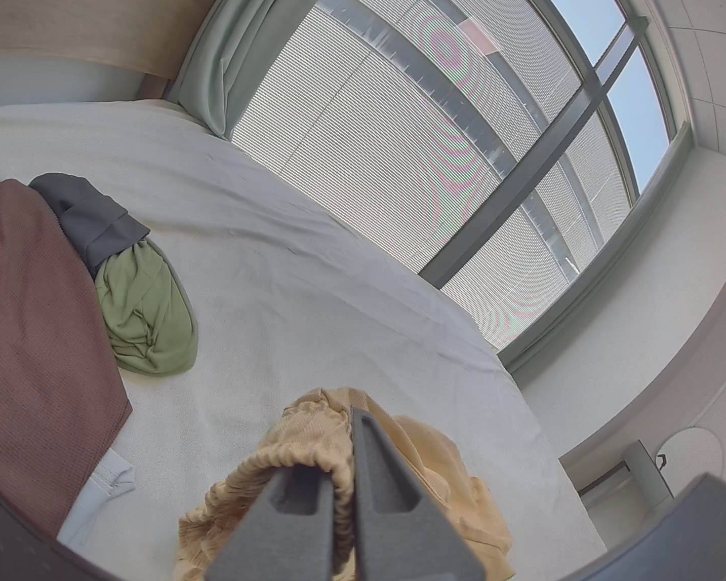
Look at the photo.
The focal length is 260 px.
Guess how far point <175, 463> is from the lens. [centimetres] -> Looks like 15.2 centimetres.
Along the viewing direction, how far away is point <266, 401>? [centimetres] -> Maybe 25.6 centimetres.
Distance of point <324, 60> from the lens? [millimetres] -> Roughly 839 millimetres from the viewpoint.
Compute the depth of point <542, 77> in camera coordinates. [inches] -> Close to 40.4 inches.
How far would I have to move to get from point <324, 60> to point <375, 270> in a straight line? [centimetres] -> 89.4 centimetres or so.
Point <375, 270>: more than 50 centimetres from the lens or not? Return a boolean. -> True
